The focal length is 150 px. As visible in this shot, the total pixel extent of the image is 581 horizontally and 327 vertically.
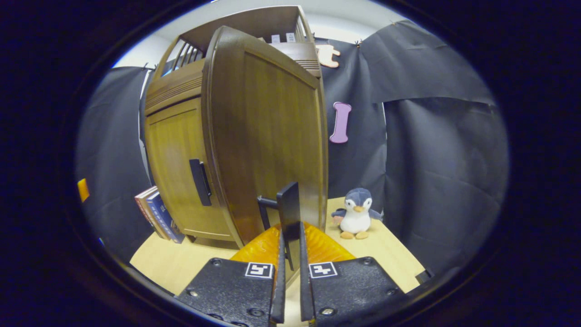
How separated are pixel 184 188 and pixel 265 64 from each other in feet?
1.433

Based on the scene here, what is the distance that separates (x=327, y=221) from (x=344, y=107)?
2.604ft

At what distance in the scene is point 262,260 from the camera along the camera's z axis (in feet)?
0.238

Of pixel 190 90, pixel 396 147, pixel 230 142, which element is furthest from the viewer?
pixel 396 147

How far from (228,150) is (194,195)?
37.4cm

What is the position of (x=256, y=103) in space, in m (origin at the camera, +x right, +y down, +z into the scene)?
(-0.037, -0.076, 0.136)

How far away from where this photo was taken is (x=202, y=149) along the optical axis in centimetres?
32.9

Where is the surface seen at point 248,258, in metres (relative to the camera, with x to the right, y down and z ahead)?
(-0.028, 0.068, 0.073)

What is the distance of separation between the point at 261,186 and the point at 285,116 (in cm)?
11.5

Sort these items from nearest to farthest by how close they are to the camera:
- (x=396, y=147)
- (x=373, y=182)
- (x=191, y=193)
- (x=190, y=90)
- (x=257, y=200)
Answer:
(x=257, y=200), (x=190, y=90), (x=191, y=193), (x=396, y=147), (x=373, y=182)

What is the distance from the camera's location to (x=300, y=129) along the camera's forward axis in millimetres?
236

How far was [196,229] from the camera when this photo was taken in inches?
16.22

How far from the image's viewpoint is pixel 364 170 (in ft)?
3.247

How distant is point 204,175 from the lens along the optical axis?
329mm

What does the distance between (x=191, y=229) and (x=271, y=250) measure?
0.537 metres

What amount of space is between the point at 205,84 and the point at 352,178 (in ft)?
3.513

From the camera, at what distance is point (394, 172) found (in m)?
0.840

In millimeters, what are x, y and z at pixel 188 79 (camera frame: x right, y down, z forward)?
(-294, -282, 254)

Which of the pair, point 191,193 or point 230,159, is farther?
point 191,193

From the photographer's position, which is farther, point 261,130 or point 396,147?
point 396,147

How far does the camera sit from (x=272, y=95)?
15.6 cm

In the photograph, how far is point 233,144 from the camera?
0.389 feet
